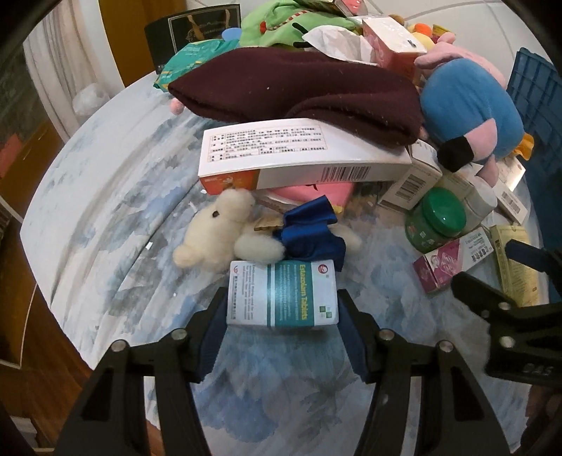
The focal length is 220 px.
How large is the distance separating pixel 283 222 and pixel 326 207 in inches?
0.94

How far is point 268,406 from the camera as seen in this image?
106 mm

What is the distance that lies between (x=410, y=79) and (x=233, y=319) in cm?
28.8

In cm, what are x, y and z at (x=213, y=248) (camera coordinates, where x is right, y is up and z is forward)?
(-3.7, -0.6, 11.7)

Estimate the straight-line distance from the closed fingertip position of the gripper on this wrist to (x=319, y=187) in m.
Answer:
0.072

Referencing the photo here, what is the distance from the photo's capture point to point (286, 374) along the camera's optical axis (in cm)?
11.7

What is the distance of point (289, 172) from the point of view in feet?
0.398

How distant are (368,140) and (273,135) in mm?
60

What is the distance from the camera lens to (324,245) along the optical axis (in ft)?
0.340

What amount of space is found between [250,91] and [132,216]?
0.156 m

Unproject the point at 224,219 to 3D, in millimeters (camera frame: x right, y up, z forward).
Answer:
(-31, 10, 119)

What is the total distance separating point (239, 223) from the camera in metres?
0.119

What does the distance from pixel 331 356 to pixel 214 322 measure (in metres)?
0.080

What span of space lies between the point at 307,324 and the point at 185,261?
76 millimetres

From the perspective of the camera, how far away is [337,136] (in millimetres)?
121

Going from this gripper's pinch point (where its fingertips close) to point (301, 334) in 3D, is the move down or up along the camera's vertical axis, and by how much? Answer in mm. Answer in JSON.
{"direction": "down", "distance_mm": 28}

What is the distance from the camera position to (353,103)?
4.32 inches

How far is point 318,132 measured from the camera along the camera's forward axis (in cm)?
12.2

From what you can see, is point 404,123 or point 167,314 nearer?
point 404,123

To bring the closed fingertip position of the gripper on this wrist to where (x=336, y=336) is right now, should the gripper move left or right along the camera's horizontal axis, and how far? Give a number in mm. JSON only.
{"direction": "right", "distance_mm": 37}

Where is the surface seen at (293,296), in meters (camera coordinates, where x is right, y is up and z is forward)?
(0.007, -0.029, 0.101)

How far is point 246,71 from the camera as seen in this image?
0.435ft

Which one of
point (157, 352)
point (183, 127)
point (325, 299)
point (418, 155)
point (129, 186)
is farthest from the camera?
point (183, 127)

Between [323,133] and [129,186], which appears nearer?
[323,133]

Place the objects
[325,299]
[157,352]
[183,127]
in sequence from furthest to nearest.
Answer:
[183,127] > [325,299] > [157,352]

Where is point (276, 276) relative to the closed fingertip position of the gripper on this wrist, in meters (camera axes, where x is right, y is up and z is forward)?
(-0.001, 0.015, -0.024)

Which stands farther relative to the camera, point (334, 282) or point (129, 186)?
point (129, 186)
